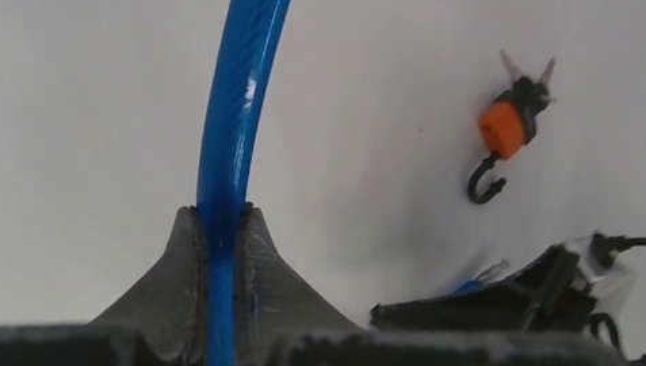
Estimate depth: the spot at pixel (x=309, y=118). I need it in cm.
Approx. 39.6 cm
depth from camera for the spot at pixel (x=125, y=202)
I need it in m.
Approx. 0.316 m
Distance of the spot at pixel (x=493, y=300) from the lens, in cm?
Approx. 37.6 cm
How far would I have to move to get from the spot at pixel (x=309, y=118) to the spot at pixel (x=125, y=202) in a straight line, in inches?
Approx. 5.5 in
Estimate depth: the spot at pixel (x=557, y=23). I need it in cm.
Approx. 57.6 cm
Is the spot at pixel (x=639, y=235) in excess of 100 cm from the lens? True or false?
False
